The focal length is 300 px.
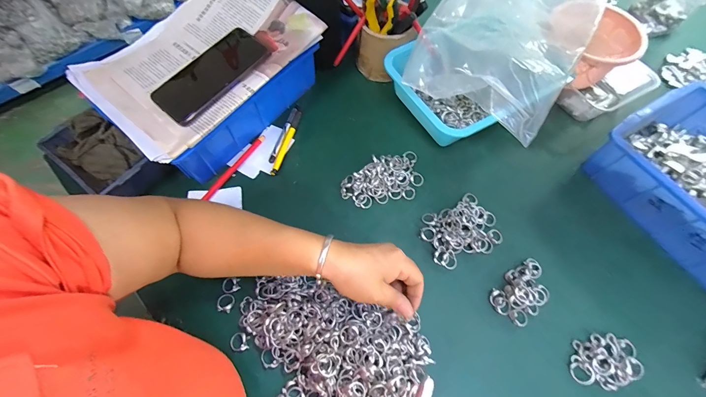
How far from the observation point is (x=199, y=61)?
0.429 meters

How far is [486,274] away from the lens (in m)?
0.405

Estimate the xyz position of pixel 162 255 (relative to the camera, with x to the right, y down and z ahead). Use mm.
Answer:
(-170, 51, 267)

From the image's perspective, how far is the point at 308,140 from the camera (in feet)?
1.633

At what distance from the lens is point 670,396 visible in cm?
35.1

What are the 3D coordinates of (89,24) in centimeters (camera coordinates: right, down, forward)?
(-154.5, -102.0, 175.9)

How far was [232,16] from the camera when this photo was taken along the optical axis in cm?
45.8

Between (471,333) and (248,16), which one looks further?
(248,16)

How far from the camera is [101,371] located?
174mm

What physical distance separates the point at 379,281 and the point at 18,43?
8.285 feet

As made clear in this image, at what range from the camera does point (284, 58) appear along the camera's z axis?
0.427 metres

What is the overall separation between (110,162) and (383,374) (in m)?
0.452

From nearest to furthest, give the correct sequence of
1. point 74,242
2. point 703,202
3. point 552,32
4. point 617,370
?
point 74,242 → point 617,370 → point 703,202 → point 552,32

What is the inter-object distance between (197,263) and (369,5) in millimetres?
409

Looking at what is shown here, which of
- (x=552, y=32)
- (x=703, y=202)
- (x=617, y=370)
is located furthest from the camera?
(x=552, y=32)

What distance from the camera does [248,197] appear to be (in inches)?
17.89

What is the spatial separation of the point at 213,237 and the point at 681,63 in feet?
2.815

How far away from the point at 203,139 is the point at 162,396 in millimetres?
292

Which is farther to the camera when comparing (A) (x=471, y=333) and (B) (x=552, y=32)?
(B) (x=552, y=32)

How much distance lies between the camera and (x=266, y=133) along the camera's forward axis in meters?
0.501

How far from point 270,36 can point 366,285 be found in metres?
0.378

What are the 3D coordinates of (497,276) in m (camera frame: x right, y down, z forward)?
(0.195, 0.105, 0.404)

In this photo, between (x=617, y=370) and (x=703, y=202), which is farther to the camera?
(x=703, y=202)
